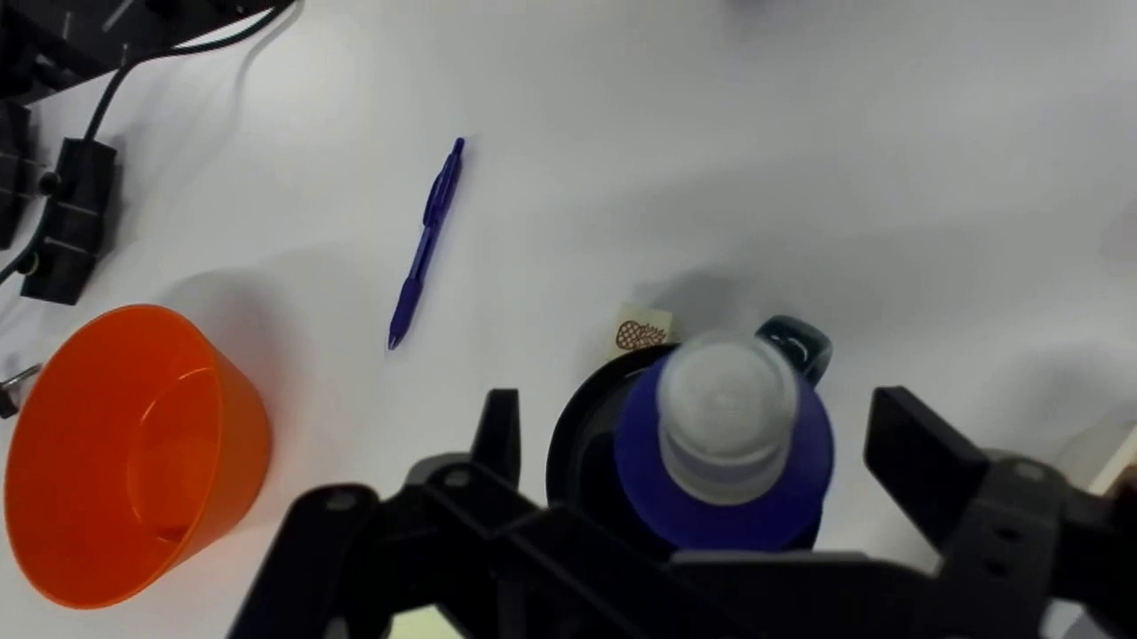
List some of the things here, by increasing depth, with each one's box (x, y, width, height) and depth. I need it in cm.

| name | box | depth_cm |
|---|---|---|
| blue bottle with white cap | [614, 316, 220, 236] | 10.5 |
| dark green mug | [755, 315, 78, 70] | 24.7 |
| black plate | [545, 344, 131, 215] | 25.4 |
| small white block | [608, 304, 71, 56] | 32.1 |
| blue pen | [388, 138, 77, 212] | 41.8 |
| orange bowl | [4, 305, 267, 304] | 44.5 |

